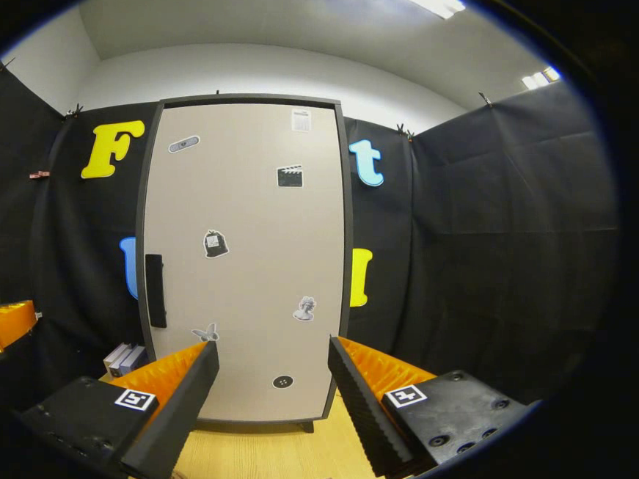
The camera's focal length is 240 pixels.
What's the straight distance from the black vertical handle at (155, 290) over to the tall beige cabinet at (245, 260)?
0.159 m
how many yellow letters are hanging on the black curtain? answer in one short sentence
there are two yellow letters.
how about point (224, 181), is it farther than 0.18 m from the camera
Yep
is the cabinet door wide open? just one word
no
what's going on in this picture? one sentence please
a gripper with orange and black fingers is facing a beige cabinet door covered in a few stickers, with colorful letters on the black curtains around it.
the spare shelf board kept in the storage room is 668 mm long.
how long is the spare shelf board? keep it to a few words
668 mm long
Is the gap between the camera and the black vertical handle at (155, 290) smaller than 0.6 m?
Yep
